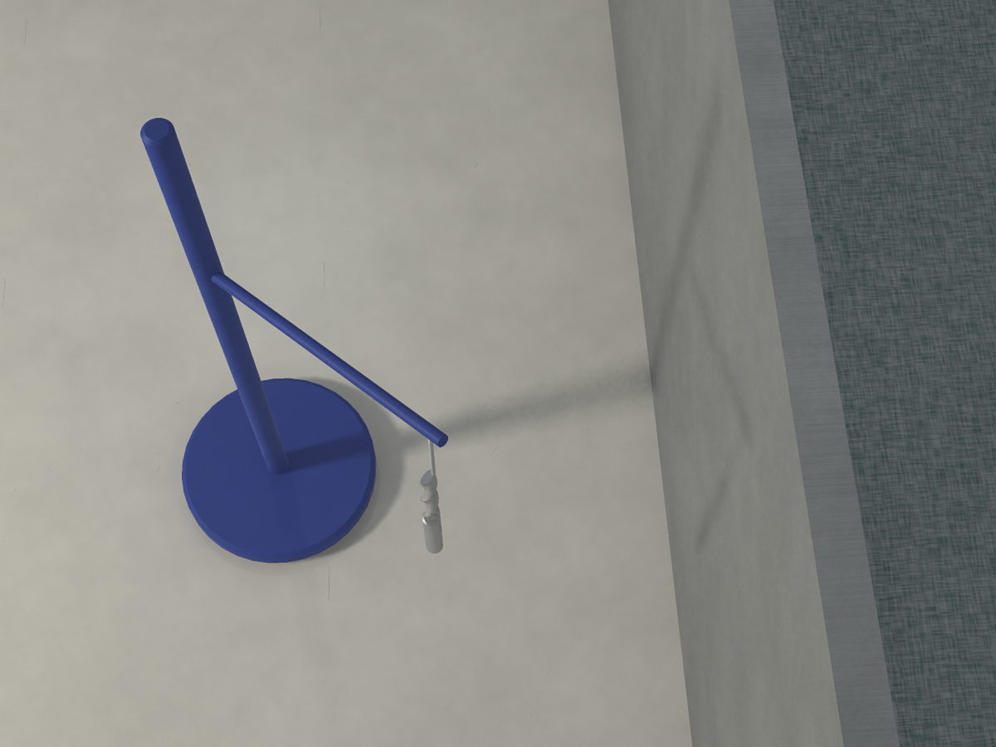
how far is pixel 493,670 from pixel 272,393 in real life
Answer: Around 23.1 cm
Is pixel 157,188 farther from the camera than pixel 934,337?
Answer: No
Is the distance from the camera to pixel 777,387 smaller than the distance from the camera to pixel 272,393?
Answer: Yes
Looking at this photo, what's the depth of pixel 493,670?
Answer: Around 91.8 cm
